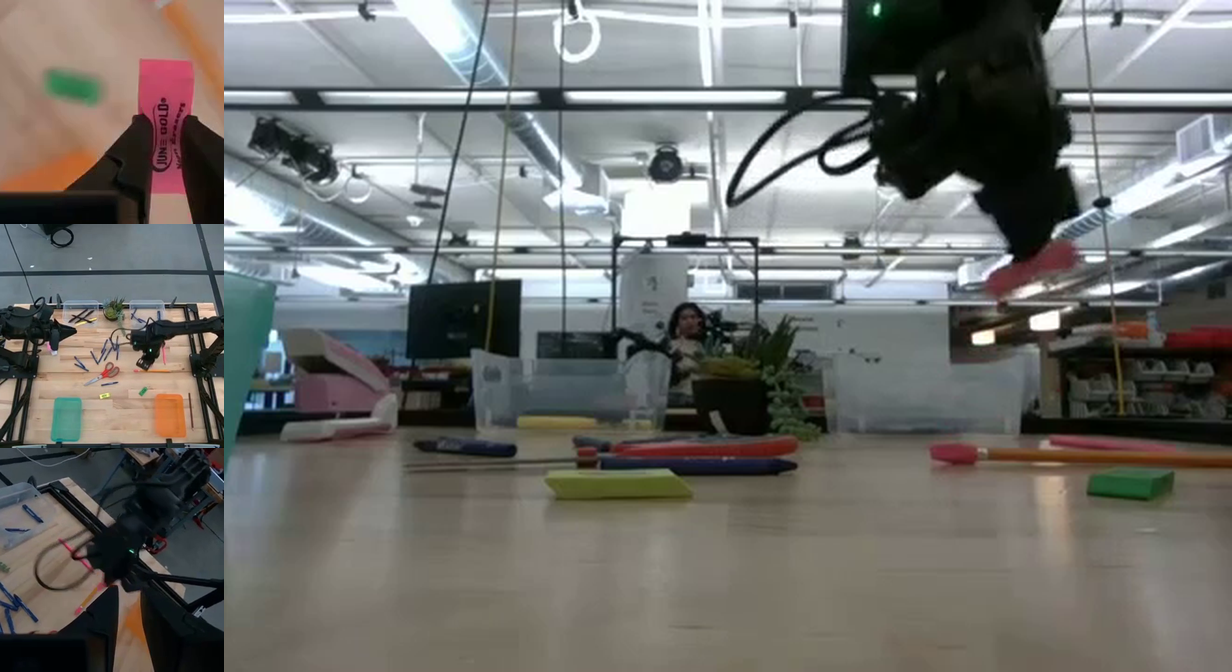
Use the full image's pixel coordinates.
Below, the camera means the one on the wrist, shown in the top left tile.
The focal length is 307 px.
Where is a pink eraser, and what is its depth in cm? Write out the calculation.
Pixel: (166, 93)
Opposite edges: (166, 59), (166, 193)
Apparent span = 193 - 59 = 134 px
Physical span ≈ 4.6 cm
Depth = focal length · physical span / apparent span = 307 · 4.6 / 134 = 10.5 cm
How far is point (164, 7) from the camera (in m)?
0.199
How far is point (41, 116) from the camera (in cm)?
26.5
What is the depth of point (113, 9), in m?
0.208
